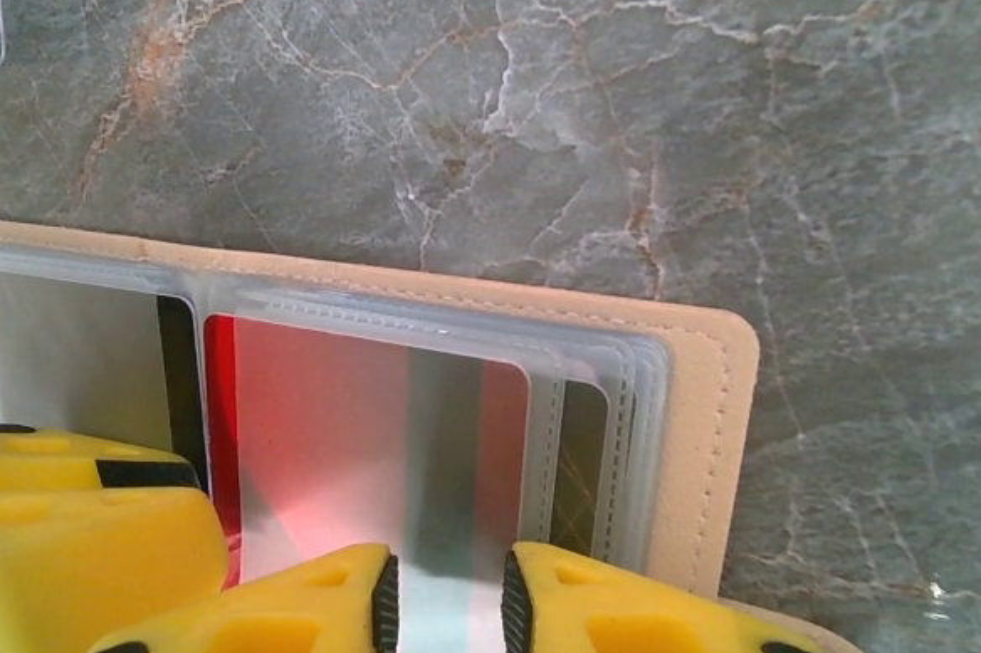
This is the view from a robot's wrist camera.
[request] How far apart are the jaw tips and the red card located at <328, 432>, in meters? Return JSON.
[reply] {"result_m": 0.032}
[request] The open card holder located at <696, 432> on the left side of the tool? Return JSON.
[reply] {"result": false}
